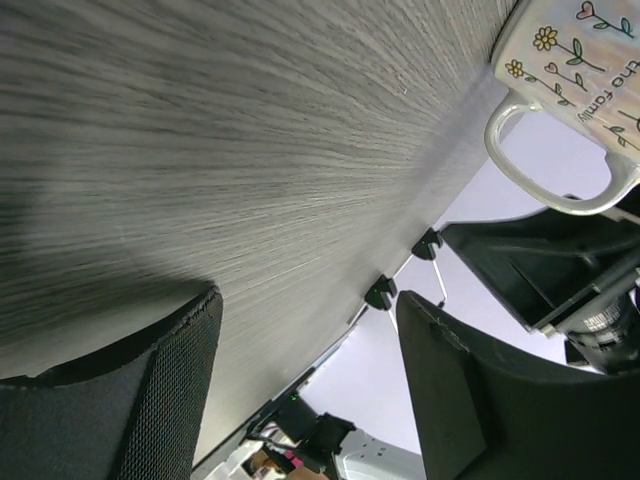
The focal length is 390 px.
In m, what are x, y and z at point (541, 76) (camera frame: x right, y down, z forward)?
(0.117, -0.088, 0.207)

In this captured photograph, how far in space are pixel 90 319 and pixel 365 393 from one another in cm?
96.9

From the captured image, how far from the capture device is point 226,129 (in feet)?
0.300

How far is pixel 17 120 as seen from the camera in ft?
0.179

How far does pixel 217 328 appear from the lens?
0.141 metres

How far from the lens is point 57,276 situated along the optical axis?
0.265 feet

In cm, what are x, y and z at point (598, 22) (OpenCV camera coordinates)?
(12.7, -10.1, 17.8)

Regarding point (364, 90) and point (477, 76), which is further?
point (477, 76)

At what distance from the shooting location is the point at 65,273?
82mm

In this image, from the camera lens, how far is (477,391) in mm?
77

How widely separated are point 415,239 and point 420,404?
530mm

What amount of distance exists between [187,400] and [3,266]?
5.7 centimetres

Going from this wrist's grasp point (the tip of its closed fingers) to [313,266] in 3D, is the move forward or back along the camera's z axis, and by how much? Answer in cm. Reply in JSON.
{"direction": "forward", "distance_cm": 9.2}

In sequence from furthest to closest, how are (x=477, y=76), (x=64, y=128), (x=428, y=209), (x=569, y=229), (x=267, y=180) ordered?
(x=428, y=209) > (x=569, y=229) > (x=477, y=76) > (x=267, y=180) > (x=64, y=128)

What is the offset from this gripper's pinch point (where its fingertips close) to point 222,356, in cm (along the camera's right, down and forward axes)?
(-5.2, 4.5, 6.9)

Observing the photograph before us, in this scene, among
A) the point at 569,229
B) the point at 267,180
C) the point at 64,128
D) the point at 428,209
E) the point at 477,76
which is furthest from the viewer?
the point at 428,209

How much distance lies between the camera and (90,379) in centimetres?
6.4

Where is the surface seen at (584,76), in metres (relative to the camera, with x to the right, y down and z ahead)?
(0.131, -0.082, 0.192)

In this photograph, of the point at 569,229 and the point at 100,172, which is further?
the point at 569,229

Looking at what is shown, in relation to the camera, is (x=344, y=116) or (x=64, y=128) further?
(x=344, y=116)

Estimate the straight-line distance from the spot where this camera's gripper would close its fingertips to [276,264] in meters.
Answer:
0.041

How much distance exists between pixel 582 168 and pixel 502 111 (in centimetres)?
58.3

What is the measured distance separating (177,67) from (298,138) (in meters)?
0.055

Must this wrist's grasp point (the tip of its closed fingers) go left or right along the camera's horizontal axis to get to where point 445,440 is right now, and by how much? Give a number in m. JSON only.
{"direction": "right", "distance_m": 0.034}

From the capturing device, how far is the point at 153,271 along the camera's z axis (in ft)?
0.353

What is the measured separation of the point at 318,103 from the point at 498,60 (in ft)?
0.523

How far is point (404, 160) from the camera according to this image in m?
0.240
